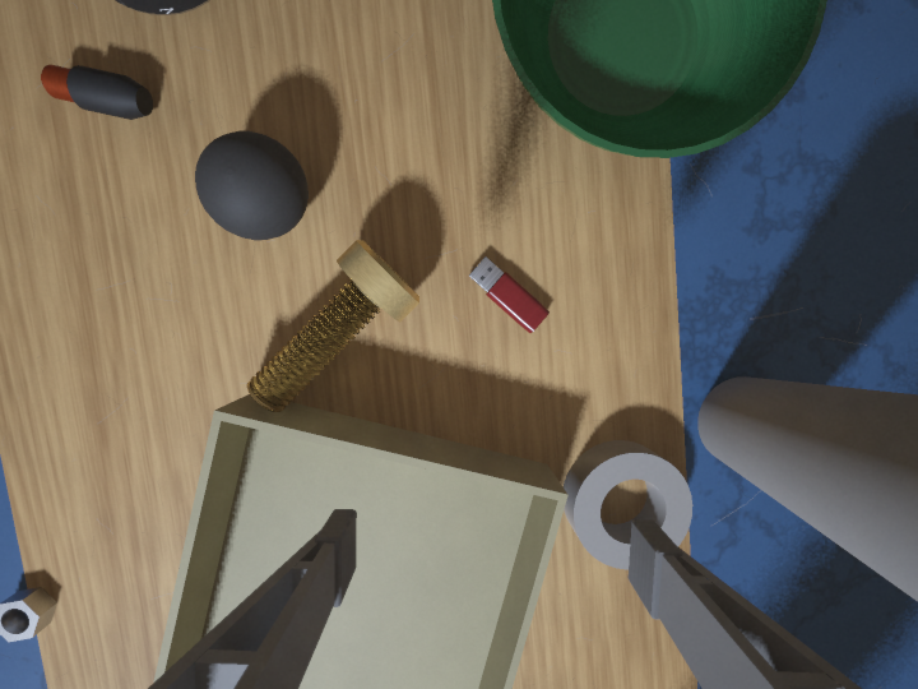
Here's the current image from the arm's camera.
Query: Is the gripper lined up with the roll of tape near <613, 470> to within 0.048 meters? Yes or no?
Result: no
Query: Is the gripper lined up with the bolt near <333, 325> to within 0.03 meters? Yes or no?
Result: no
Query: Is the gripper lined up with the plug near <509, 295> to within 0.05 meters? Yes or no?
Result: no
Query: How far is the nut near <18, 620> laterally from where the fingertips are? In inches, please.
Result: 8.8 inches to the left
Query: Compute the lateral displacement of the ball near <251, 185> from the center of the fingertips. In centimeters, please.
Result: 8.7 centimeters to the left
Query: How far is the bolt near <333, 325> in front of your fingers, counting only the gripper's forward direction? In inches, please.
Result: about 2.9 inches
